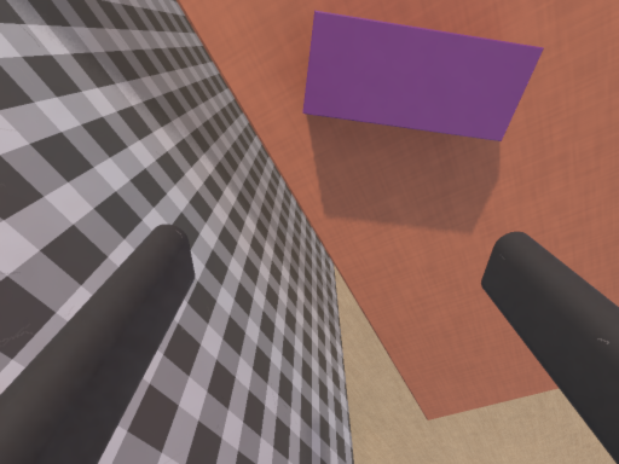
My fingers reach the block at column 415, row 76 once I move 4.3cm right, 4.3cm up and 9.5cm forward.
Laterally, the spot at column 499, row 12 lies away from the gripper tips by 9.4cm right.
Before approaching the spot at column 427, row 265, the arm must first move 8.9cm right and 9.9cm down.
From the hand's current position, the spot at column 596, row 17 is to the right.
The forward offset of the spot at column 499, row 12 from the gripper's fingertips along the approach axis is 13.1cm.
For the arm to point straight at the spot at column 596, row 17, its up/down shift in the gripper's own frame is 7.0cm up.
